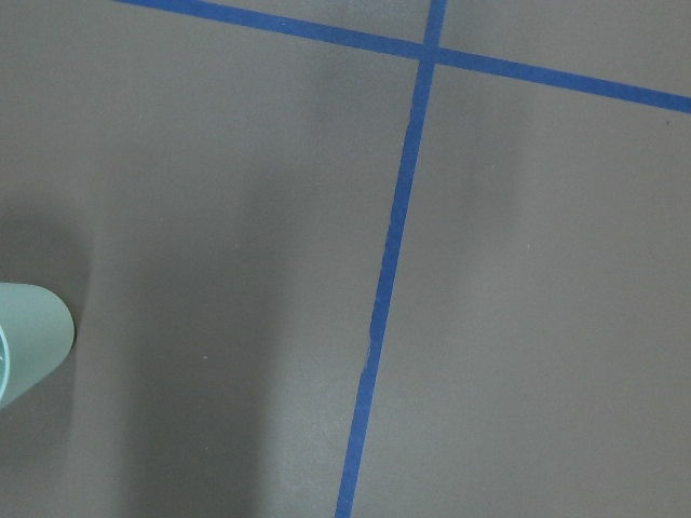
is the camera less than 500 millimeters away from the surface at <309, 469>
yes

Calculate the distance from the surface at <570, 492> to the surface at <4, 451>. (Unit: mm)
I get 367 millimeters.

need distance the surface at <433, 284> to the surface at <309, 469>
(Unit: mm)
The distance is about 145 millimeters.

Distance between the surface at <114, 134> and the surface at <432, 371> please
(Unit: mm)
~251 millimeters

From this vantage point, how far off is the surface at <433, 284>? (Unit: mm)
It's roughly 321 millimeters from the lens.

Judge whether the surface at <432, 371> lies more than 190 millimeters away from the camera.
yes

